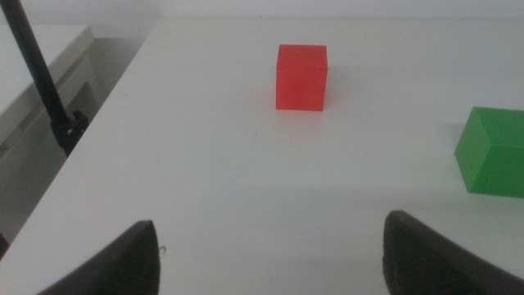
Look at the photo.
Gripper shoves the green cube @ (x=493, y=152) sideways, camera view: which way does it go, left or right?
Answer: right
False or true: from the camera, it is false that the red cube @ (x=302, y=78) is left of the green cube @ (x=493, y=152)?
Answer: false
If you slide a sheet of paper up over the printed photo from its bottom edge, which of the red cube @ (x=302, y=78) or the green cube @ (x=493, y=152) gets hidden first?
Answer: the green cube
